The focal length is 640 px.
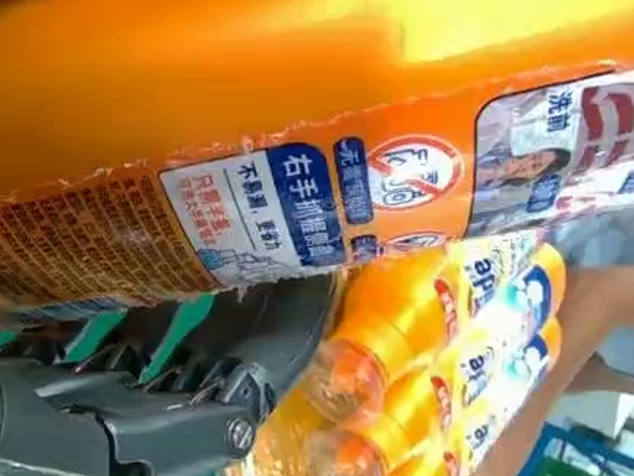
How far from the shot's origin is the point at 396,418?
467mm

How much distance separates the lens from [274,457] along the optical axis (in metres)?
0.462

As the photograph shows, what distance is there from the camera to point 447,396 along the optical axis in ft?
1.666

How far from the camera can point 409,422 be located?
18.61 inches

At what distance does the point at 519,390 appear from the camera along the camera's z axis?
613 millimetres

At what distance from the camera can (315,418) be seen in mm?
487

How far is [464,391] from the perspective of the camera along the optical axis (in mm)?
536

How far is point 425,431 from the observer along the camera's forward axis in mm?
490

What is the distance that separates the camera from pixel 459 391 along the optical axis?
1.730 feet
